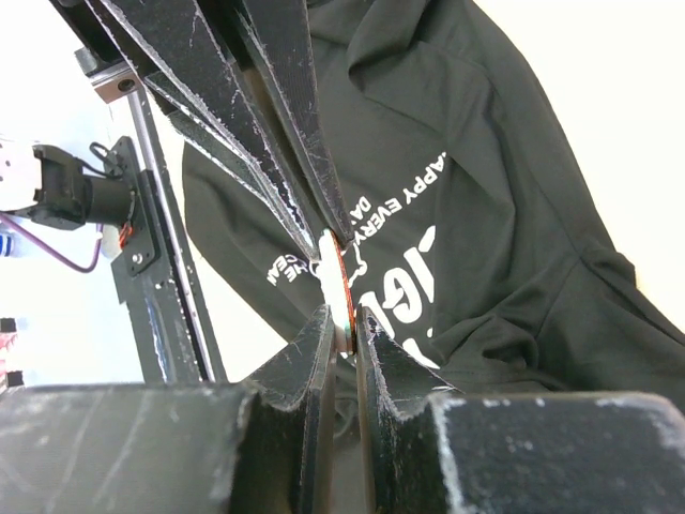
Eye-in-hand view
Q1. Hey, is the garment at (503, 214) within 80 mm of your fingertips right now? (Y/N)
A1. N.

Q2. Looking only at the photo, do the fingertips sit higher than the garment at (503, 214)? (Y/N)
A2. N.

